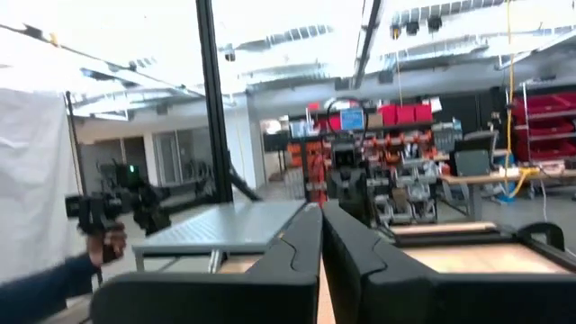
Query: Camera distance of the spot at pixel (230,50)? Tell me briefly.
Result: Maybe 4.15m.
Query: Tell me how far into the scene the spot at pixel (538,28) sits, measured from the camera. Tell me briefly.
Result: Roughly 3.94m.
Query: Camera-to-spot at pixel (571,123) range? Tell me briefly.
Result: Estimated at 3.61m.
Query: How far apart are the spot at pixel (230,50) and the spot at pixel (179,137) in real space, point to point? Tell me briefly.
Result: Straight line: 1.52m.
Query: Which is farther from the spot the photo was taken from, the spot at pixel (540,265) or the spot at pixel (472,204)? Answer in a sentence.
Result: The spot at pixel (472,204) is farther.
Query: Distance from camera to the spot at pixel (179,137) minus distance to the spot at pixel (74,203): what is it? Tell me briefly.
Result: Looks like 3.90m.
